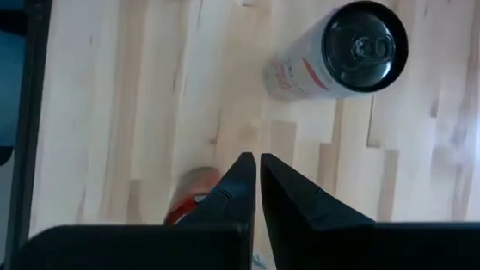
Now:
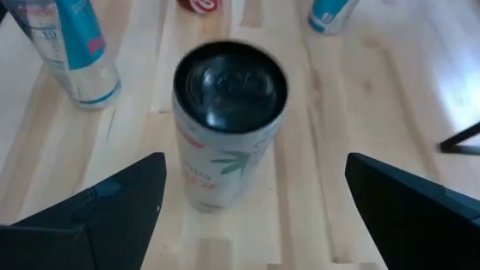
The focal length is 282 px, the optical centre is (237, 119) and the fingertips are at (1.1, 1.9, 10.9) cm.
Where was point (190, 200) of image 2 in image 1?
[269, 91]
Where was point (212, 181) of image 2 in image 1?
[304, 93]
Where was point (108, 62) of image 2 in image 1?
out of view
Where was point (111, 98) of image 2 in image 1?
out of view
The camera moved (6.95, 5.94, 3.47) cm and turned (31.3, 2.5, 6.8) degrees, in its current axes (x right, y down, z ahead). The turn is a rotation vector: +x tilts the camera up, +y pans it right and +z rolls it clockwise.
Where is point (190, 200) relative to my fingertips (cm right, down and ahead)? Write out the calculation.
Same point in image 1: (269, 91)
Lens distortion: small
Without the rotation = (269, 91) rotated by (-31.3, -2.5, -6.8) degrees = (265, 250)
Disparity in x = 265 - 190 = 75 px
Pixels from centre = 265 - 237 = 28 px
Depth = (focal length * move right - pixels from centre * move ahead) / disparity = (282 * 6.95 - 28 * 3.47) / 75 = (1959.9 - 97.16) / 75 = 1862.74 / 75 = 24.8 cm
Right of the camera = (x - centre x) * depth / focal length = (190 - 237) * 24.8 / 282 = -4.1 cm
Down from the camera = (y - centre y) * depth / focal length = (200 - 119) * 24.8 / 282 = 7.1 cm
From the fingertips = (right, down, depth) - fingertips = (-4.1, 7.1, 24.8) - (1.1, 1.9, 10.9) = (-5.2, 5.2, 13.9) cm
Would closing now pinch that exact spot? no
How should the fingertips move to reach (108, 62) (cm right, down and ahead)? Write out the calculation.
Same point in image 1: out of view, so can't triangulate
Depth by eye ≈ 26.0 cm
Right of the camera = (x - centre x) * depth / focal length = (108 - 237) * 26.0 / 282 = -11.9 cm
Down from the camera = (y - centre y) * depth / focal length = (62 - 119) * 26.0 / 282 = -5.3 cm
From the fingertips = (right, down, depth) - fingertips = (-11.9, -5.3, 26.0) - (1.1, 1.9, 10.9) = (-13.0, -7.2, 15.1) cm
Would closing now pinch that exact spot? no
